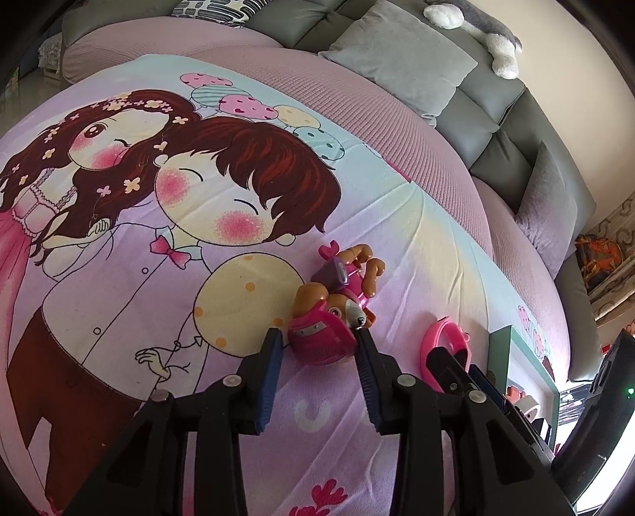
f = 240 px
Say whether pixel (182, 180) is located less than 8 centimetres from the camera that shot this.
No
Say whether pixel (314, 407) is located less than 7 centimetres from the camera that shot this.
No
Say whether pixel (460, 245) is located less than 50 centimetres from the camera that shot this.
Yes
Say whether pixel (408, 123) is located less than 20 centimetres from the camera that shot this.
No
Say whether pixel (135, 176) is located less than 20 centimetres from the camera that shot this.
Yes
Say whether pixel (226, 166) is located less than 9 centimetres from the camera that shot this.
No
